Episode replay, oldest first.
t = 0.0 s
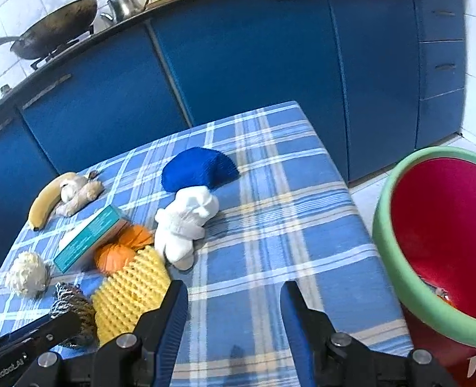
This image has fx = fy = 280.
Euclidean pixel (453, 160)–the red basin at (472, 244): 14 cm
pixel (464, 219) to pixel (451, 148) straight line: 11 cm
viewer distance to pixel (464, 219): 30 cm
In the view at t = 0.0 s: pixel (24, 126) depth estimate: 53 cm
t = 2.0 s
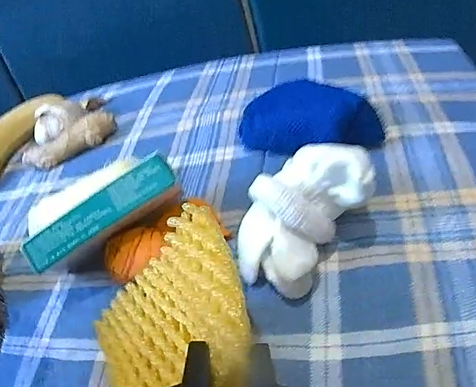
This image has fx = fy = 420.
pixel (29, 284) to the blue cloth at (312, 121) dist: 21 cm
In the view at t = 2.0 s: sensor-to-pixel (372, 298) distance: 18 cm
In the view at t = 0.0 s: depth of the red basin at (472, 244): 30 cm
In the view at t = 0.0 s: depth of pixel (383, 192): 25 cm
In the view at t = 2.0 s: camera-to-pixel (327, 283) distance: 20 cm
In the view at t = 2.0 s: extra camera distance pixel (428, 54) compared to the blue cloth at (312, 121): 10 cm
